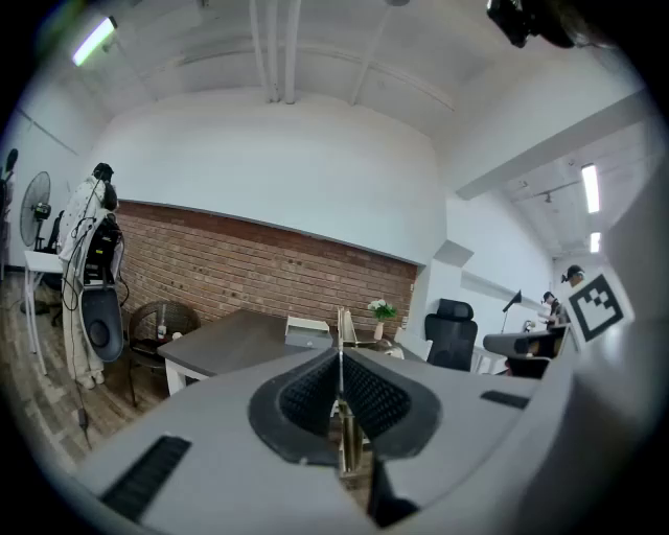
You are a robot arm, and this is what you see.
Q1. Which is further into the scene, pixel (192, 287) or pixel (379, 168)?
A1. pixel (379, 168)

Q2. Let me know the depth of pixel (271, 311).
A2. 1134 millimetres

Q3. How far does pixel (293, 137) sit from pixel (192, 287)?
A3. 1534 millimetres

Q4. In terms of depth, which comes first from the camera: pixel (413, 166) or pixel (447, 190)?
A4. pixel (447, 190)

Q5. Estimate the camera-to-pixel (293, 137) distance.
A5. 1128 millimetres

